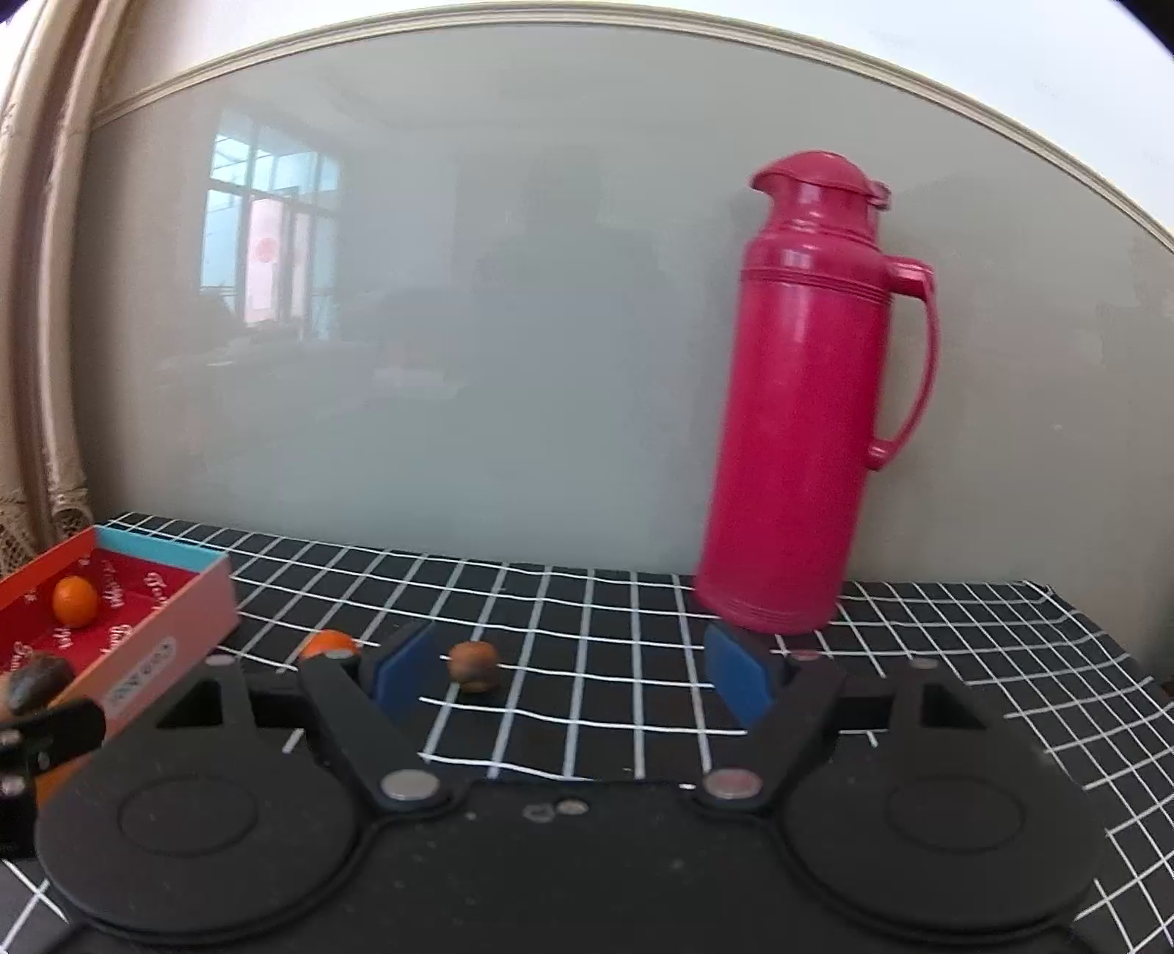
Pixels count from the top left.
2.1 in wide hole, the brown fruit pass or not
yes
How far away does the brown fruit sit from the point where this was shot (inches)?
The brown fruit has a depth from the camera of 12.5 in.
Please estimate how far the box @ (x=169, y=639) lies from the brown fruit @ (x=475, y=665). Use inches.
Between the box and the brown fruit, the distance is 7.8 in.
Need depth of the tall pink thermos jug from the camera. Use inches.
In camera coordinates, the tall pink thermos jug has a depth of 14.4 in.
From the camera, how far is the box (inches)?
Seen from the camera, the box lies at a depth of 10.2 in.
